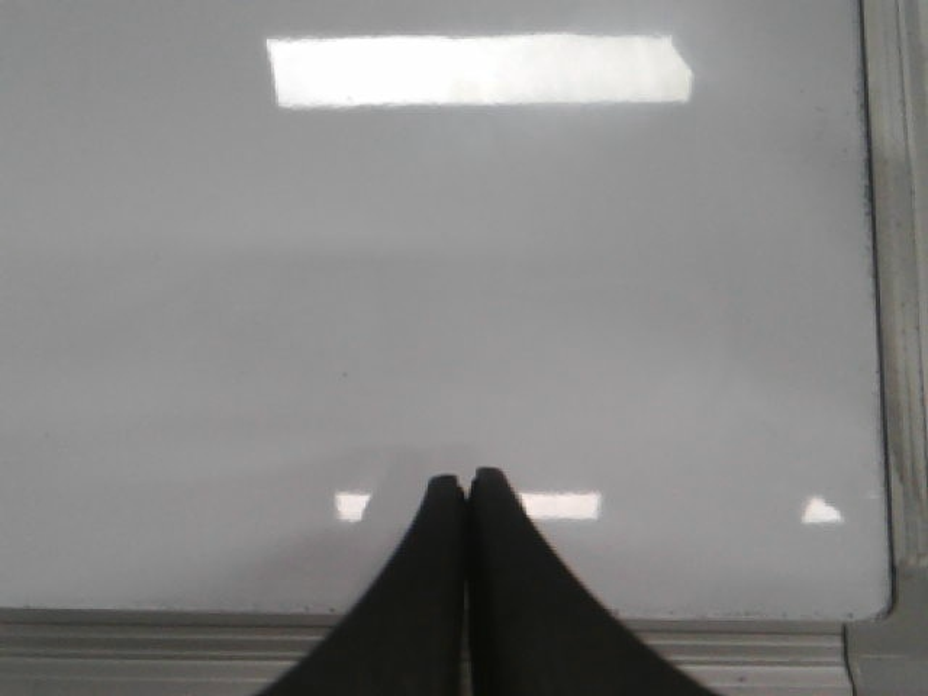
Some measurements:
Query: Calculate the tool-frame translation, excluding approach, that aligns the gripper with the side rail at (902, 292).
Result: 10.1 cm right, 2.1 cm up.
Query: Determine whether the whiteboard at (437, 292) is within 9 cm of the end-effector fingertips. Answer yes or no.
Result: Yes.
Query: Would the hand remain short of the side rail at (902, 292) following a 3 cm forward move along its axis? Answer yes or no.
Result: Yes.
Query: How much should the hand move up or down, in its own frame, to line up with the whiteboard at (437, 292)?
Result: 2.2 cm up.
